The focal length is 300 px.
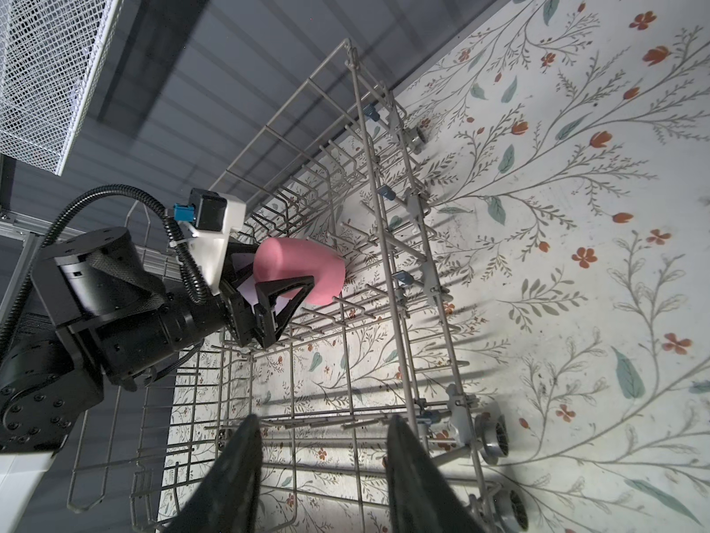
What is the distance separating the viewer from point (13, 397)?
0.195 meters

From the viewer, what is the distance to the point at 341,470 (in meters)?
0.383

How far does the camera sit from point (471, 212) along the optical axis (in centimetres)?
36.0

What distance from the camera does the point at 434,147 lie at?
16.32 inches

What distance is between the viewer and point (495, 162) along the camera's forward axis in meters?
0.356

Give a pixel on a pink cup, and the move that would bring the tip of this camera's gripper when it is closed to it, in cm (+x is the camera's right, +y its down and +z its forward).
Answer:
[300,261], offset (-5.4, -5.4, 25.0)

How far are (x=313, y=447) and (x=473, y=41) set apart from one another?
1.860ft

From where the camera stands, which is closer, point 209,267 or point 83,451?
point 209,267

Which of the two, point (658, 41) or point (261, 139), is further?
point (261, 139)

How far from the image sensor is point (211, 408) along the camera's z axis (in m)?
0.619

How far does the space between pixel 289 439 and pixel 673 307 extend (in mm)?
446

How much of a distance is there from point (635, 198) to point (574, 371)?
0.471 feet

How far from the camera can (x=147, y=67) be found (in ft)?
1.369

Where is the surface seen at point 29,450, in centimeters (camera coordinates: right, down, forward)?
(-25.5, 13.5, 20.9)

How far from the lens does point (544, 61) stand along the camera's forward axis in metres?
0.348

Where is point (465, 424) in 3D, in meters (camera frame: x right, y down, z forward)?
(0.080, 0.111, 0.236)

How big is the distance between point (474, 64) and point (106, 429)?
103.3 centimetres

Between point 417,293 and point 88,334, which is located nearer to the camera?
point 88,334
